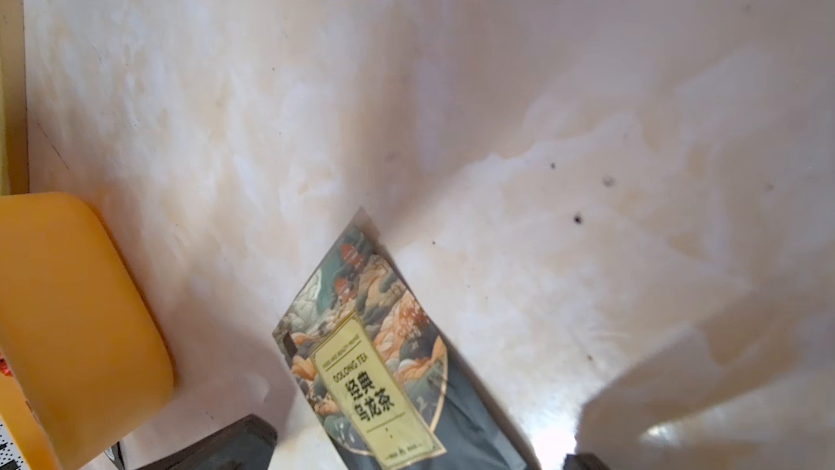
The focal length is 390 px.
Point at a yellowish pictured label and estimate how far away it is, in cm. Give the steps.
Position in the image: (381, 384)
Opposite edges: (329, 334), (413, 462)
Size in pixels = sqrt((413 - 329)^2 + (462 - 334)^2) = 153 px
Actual size ≈ 5.3 cm
Distance from the camera = focal length * actual size / size in pixels = 390 * 5.3 / 153 = 13.5 cm
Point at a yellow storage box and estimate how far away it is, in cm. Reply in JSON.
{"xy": [43, 311], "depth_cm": 18.6}
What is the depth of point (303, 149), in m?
0.124
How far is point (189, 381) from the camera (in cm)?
23.9
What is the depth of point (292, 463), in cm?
19.6
